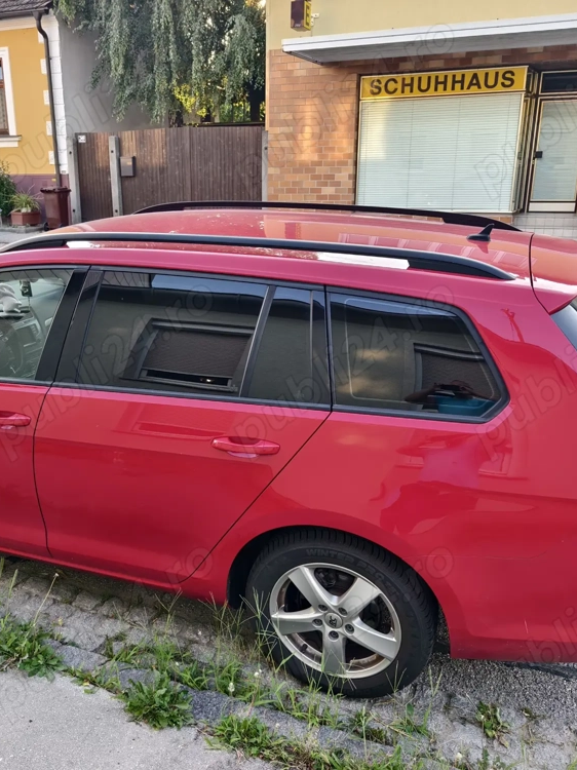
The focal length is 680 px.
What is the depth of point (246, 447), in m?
2.051
